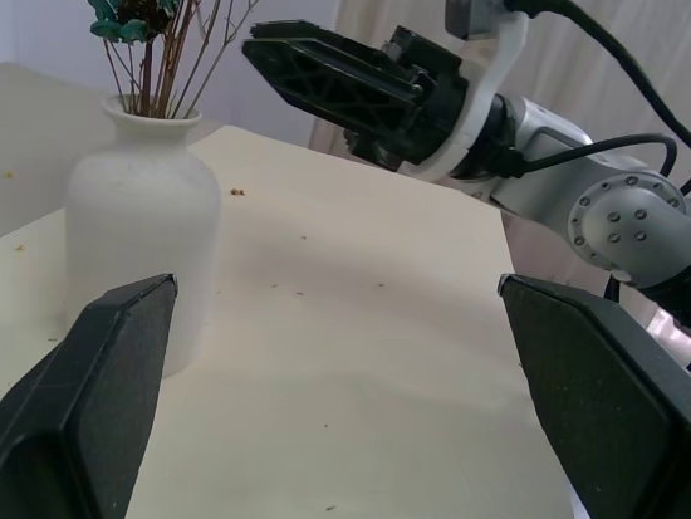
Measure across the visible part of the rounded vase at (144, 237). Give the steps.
Physical size ≈ 7.2 cm
Edges: (65, 225), (215, 249)
Size in the image = √((215 - 65)² + (249 - 225)²) = 152 px
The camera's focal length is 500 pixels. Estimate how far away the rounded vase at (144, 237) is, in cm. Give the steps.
Depth = focal length · physical size / size in the image = 500 · 7.2 / 152 = 23.7 cm
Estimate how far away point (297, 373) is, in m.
0.300
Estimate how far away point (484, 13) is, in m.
0.213
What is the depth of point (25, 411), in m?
0.059
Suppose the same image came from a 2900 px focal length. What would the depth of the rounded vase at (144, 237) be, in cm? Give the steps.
Depth = focal length · physical size / size in the image = 2900 · 7.2 / 152 = 137.4 cm
